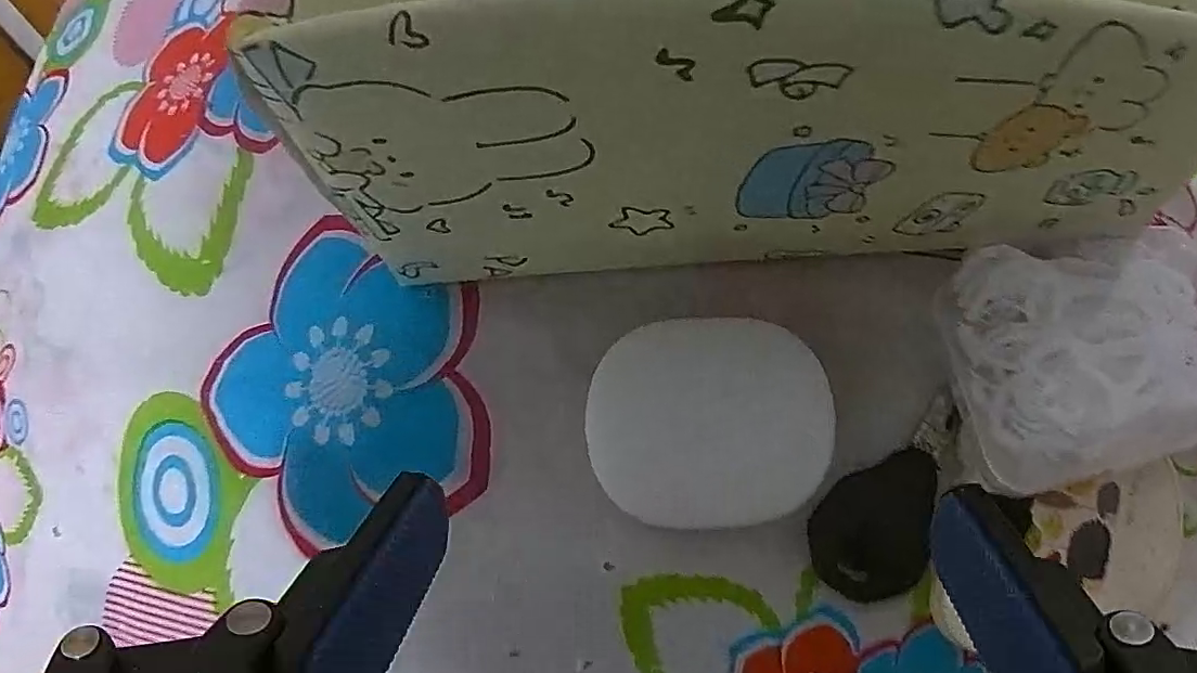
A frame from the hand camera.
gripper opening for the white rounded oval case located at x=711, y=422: 2.1 inches
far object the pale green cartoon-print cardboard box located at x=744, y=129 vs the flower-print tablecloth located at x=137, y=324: the flower-print tablecloth
